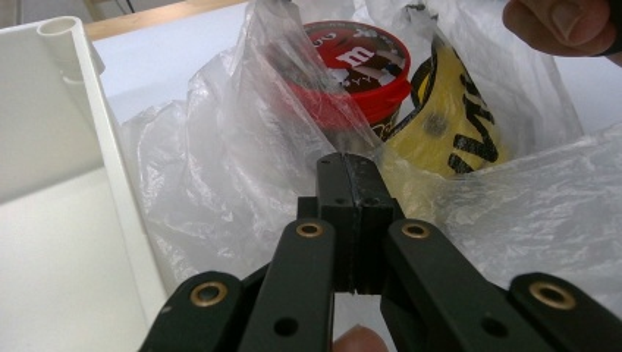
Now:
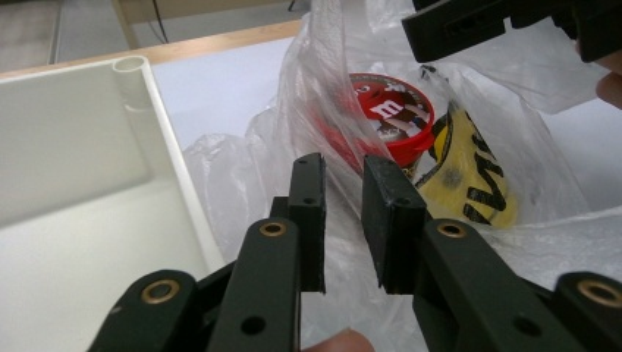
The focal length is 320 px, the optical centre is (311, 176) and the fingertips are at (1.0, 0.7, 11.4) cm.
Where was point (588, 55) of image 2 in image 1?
out of view
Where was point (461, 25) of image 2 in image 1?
out of view
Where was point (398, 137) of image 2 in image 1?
[368, 86]
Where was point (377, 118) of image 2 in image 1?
[344, 66]
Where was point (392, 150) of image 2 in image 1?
[361, 103]
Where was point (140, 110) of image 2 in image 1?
[77, 82]
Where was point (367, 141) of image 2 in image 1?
[332, 95]
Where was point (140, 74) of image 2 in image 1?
[70, 38]
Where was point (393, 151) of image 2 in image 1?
[363, 104]
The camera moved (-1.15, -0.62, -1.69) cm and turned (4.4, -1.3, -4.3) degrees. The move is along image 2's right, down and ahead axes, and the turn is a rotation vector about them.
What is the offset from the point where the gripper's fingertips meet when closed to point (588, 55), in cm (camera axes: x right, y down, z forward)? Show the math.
In image 1: out of view, so can't triangulate
Depth ≈ 13.1 cm
Right of the camera ≈ 11.5 cm
Down from the camera ≈ -5.0 cm
Offset = (right, down, depth) − fingertips = (11.5, -5.0, 13.1) − (1.0, 0.7, 11.4) = (10.5, -5.7, 1.7) cm
If I closed now, would that point be between the fingertips? no
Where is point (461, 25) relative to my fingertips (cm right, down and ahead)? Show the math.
In image 1: out of view, so can't triangulate
Depth ≈ 14.0 cm
Right of the camera ≈ 6.7 cm
Down from the camera ≈ -6.7 cm
Offset = (right, down, depth) − fingertips = (6.7, -6.7, 14.0) − (1.0, 0.7, 11.4) = (5.7, -7.4, 2.6) cm
If I closed now, would that point be between the fingertips? no
